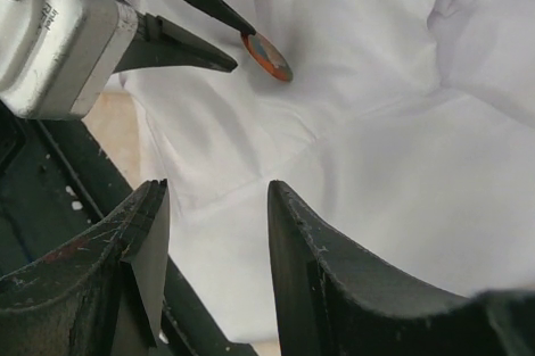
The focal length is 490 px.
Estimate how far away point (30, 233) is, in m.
0.390
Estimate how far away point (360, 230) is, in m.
0.262
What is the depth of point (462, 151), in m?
0.248
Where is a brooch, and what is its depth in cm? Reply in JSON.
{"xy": [268, 57], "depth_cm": 28.9}
